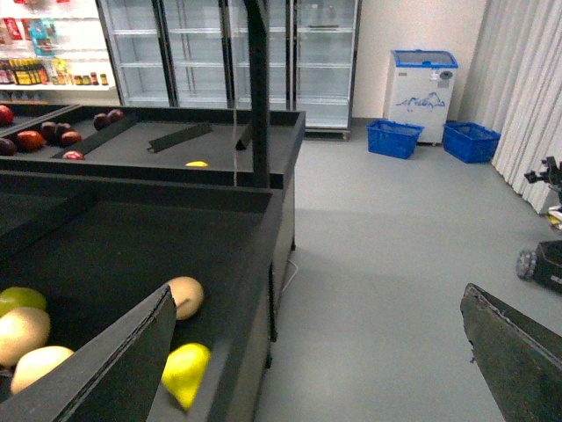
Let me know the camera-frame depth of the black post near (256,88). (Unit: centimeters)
Looks like 93.3 cm.

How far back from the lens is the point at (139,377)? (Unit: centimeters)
The camera is 8.0 cm from the point at (139,377).

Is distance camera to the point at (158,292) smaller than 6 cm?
No.

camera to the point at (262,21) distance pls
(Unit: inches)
34.2 in, roughly.

